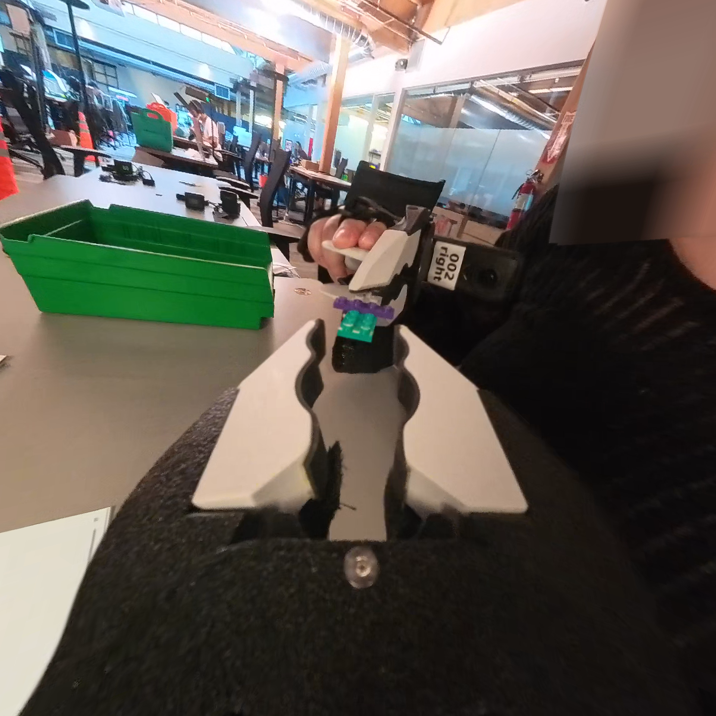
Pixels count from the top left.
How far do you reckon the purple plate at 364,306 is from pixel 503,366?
181 millimetres

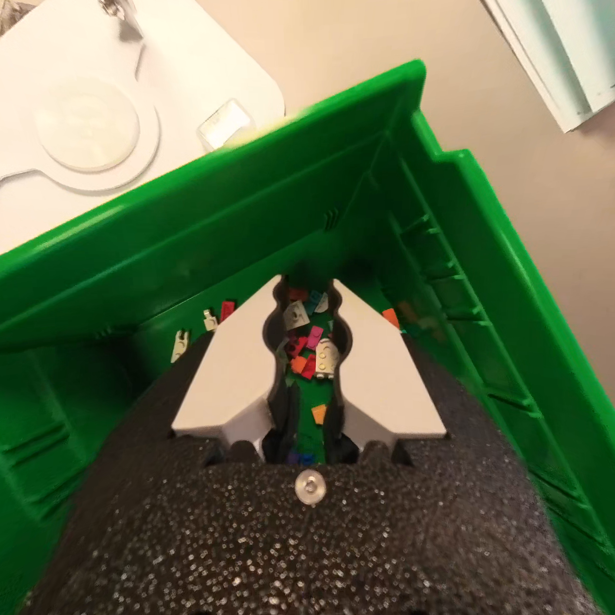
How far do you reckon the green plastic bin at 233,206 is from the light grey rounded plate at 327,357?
112 millimetres

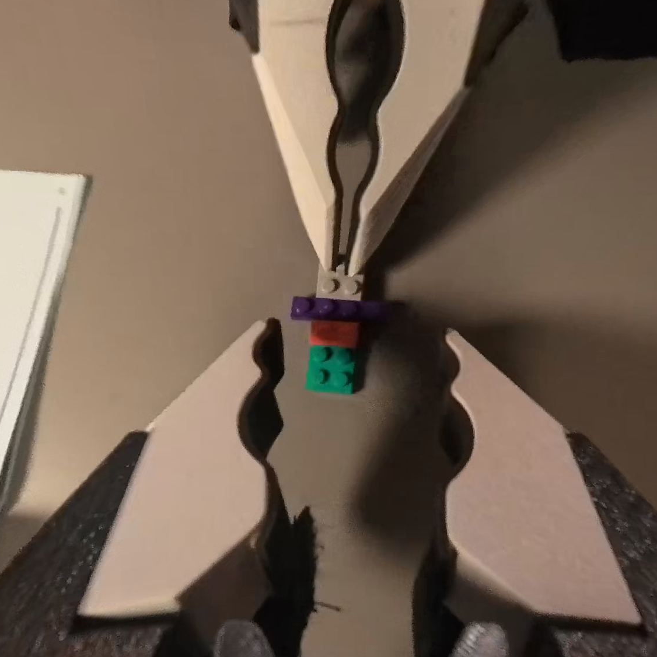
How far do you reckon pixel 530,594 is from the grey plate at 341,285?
122 millimetres

